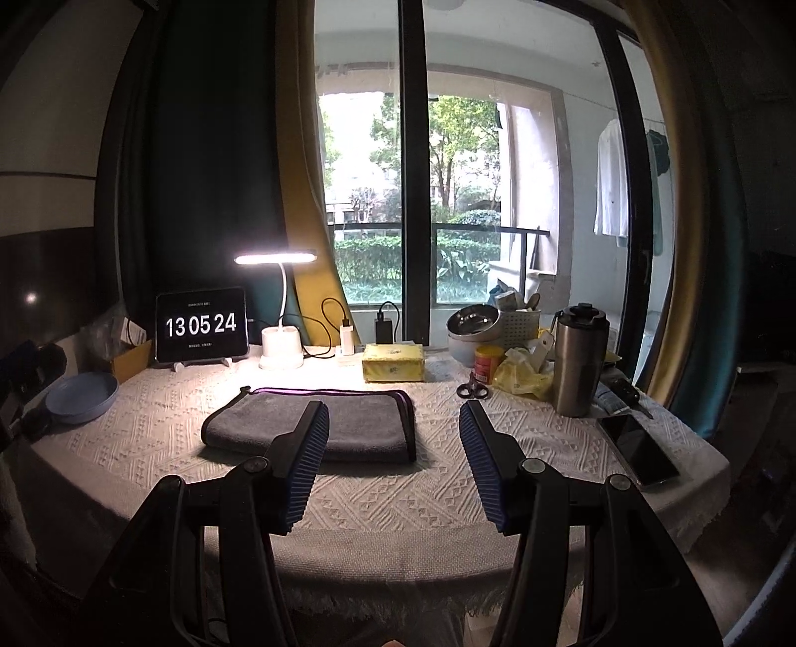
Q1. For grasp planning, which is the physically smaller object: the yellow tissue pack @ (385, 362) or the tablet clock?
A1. yellow tissue pack

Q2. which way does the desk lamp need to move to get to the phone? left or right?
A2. right

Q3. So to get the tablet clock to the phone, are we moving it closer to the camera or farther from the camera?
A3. closer

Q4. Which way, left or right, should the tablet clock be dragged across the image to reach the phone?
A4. right

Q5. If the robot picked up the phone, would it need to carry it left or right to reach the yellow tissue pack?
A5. left

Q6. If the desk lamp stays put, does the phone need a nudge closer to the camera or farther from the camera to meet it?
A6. farther

